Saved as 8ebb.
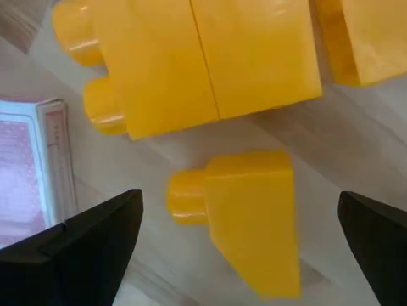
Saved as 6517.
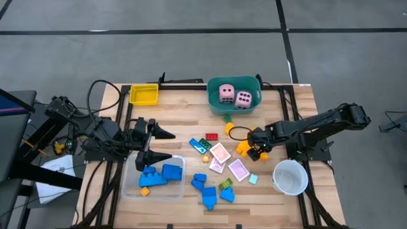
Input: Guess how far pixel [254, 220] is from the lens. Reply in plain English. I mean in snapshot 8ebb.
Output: That's 0.117 metres.
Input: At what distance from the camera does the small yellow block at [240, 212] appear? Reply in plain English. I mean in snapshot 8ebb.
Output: That's 0.117 metres.
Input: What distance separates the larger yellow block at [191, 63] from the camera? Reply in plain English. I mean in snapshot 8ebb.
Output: 0.102 metres from the camera.
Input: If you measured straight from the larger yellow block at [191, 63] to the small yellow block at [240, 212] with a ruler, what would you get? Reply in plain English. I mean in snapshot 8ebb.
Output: Around 0.064 metres.
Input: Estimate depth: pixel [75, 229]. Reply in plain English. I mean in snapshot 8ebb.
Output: About 0.072 metres from the camera.
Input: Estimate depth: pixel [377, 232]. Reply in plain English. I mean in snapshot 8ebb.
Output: The camera is 0.082 metres from pixel [377, 232].
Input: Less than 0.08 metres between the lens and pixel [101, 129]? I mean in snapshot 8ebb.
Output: no
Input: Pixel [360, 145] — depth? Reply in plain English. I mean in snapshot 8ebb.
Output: It's roughly 0.128 metres from the lens.
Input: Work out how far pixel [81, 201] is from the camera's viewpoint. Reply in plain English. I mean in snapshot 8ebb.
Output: Depth: 0.165 metres.
